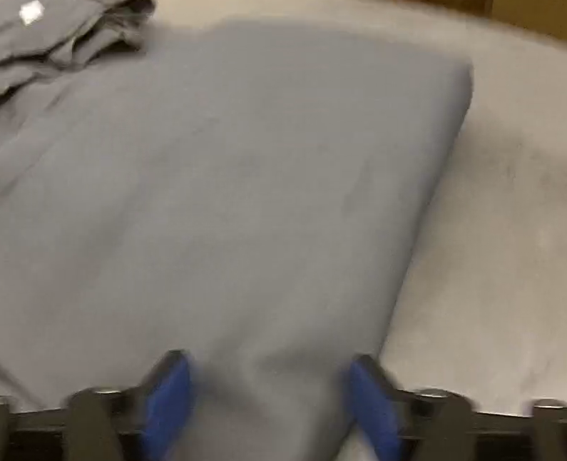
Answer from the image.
What's the z-distance of the cloth at (232,187) from the camera in cm?
Answer: 18.7
Give me the depth of point (331,414). Answer in cm.
Answer: 13.5
Where along the depth axis is point (366,183), counting from the camera in cm?
Answer: 18.5
In terms of distance from the camera, does point (453,455) exceed point (436,332)? Answer yes or no.
Answer: no
